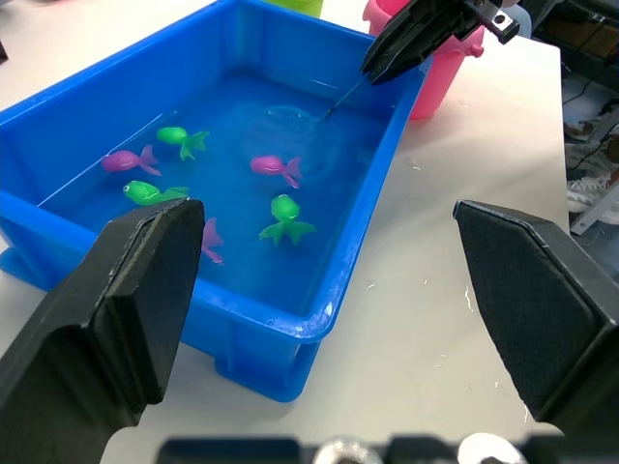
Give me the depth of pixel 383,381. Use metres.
Estimated at 0.209 m.
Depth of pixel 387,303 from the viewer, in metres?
About 0.240 m.
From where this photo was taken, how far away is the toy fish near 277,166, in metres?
0.282 m.
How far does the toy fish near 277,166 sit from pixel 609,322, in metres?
The distance is about 0.245 m.
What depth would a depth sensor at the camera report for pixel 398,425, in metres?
Roughly 0.194 m from the viewpoint.
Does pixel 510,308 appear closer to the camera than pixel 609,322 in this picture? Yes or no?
no
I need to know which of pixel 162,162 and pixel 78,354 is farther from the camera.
pixel 162,162
